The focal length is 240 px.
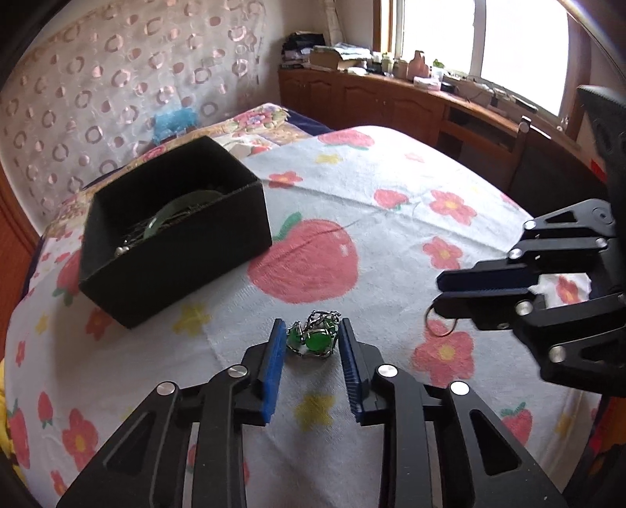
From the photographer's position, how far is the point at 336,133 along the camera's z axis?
314 mm

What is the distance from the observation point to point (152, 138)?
1375 millimetres

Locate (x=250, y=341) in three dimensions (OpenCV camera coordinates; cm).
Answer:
(-3.5, 4.3, 13.0)

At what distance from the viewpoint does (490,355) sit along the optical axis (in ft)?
0.382

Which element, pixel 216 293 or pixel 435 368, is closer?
pixel 435 368

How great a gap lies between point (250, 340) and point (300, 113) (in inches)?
82.16

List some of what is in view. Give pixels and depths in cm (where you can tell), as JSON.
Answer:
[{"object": "black open box", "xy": [172, 238], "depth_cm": 11.5}, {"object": "ring", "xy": [442, 322]}, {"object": "cloth-covered table", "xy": [391, 219], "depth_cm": 19.3}]

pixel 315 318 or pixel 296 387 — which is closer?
pixel 296 387

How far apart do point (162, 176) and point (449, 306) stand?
0.812ft

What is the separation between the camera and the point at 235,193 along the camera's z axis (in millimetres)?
124

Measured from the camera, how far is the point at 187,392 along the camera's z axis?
2.66 inches

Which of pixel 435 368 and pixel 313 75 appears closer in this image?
pixel 435 368

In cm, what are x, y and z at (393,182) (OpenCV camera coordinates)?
(8.4, -8.7, 23.0)

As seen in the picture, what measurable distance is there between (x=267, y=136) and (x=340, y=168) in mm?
903

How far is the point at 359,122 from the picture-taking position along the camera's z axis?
135.6 centimetres

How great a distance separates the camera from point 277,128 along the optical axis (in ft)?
3.352

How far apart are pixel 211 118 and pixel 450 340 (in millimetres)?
2101

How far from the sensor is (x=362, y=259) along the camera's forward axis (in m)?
0.167
